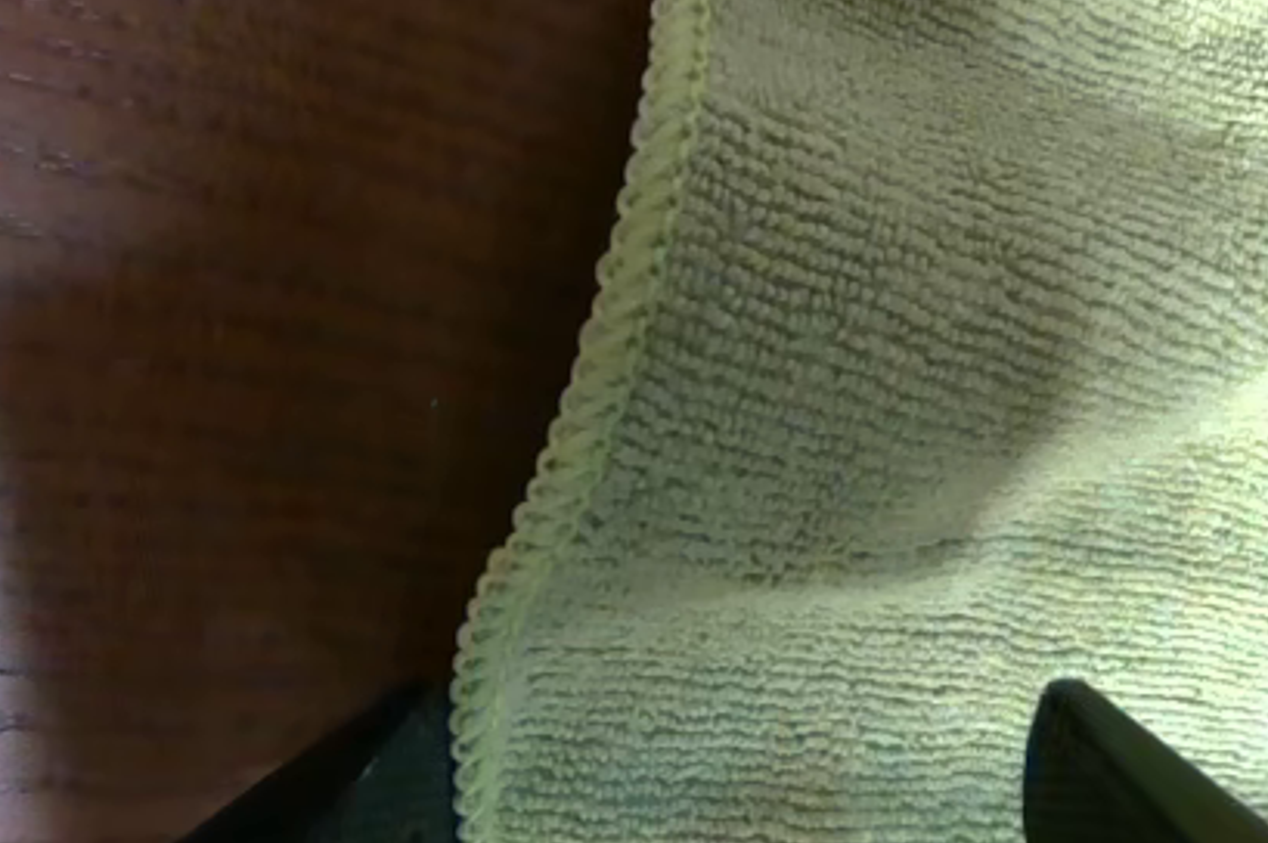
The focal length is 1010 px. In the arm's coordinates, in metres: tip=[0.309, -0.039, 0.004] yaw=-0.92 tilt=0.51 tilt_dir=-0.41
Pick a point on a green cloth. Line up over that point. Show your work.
Green cloth: pixel (1151, 336)
Where the gripper would land: (658, 652)
Offset right in the image ≈ 0.067 m
Offset up in the image ≈ 0.031 m
Image right, in the arm's axes = (cos(yaw), sin(yaw)) = (cos(-0.92), sin(-0.92)) = (0.606, -0.796)
Image up, in the arm's axes = (-sin(yaw), cos(yaw)) = (0.796, 0.606)
Move = offset right · image right + offset up · image up = 0.067 · (0.606, -0.796) + 0.031 · (0.796, 0.606) = (0.065, -0.035) m
Goal = tip + move = (0.309, -0.039) + (0.065, -0.035) = (0.374, -0.074) m
Distance to move = √(0.065² + (-0.035)²) = 0.074 m
Lined up before the move (within 0.02 m)? 0.074 ≥ 0.02, so no
